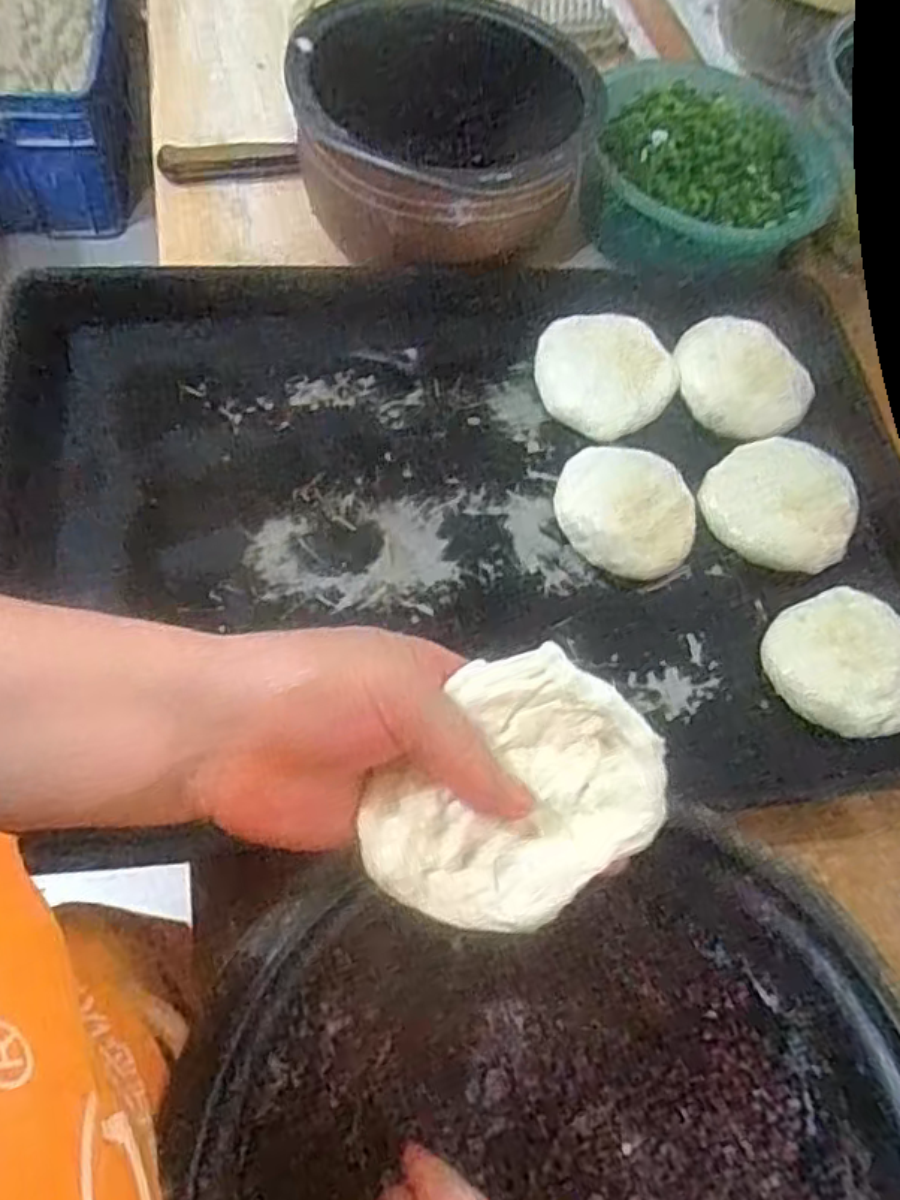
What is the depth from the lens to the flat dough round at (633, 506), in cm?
56.9
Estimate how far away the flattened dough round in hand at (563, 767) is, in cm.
29.7
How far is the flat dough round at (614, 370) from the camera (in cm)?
61.6
